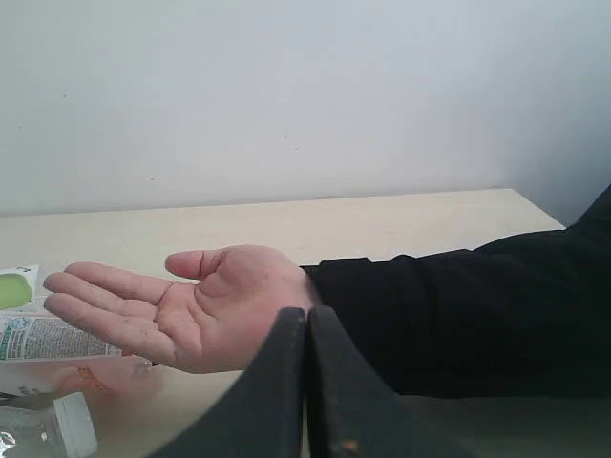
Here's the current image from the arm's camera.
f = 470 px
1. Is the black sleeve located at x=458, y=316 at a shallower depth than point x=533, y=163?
yes
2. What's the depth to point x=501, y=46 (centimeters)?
64.2 cm
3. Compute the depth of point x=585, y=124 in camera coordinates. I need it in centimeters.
71.8 cm
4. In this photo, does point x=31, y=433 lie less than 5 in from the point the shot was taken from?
no
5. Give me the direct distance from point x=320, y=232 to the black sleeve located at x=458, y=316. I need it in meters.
0.348 m
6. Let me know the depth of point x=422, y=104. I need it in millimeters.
672 mm
